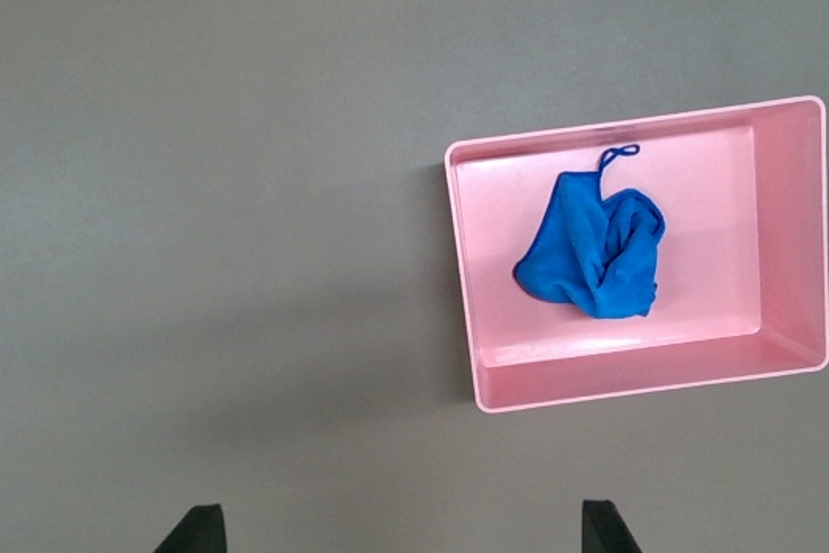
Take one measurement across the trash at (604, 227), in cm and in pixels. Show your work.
Physical size ≈ 11.5 cm
Edge pixels: (546, 208), (658, 246)
Size in pixels = √((658 - 546)² + (246 - 208)²) = 118 px
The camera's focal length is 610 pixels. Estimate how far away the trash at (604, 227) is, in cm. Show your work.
Distance from the camera = focal length × physical size / size in pixels = 610 × 11.5 / 118 = 59.4 cm
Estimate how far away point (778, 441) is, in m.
0.661
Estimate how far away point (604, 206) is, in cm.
60.5
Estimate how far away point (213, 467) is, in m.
0.664
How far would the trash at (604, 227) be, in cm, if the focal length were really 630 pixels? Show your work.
Distance from the camera = focal length × physical size / size in pixels = 630 × 11.5 / 118 = 61.4 cm
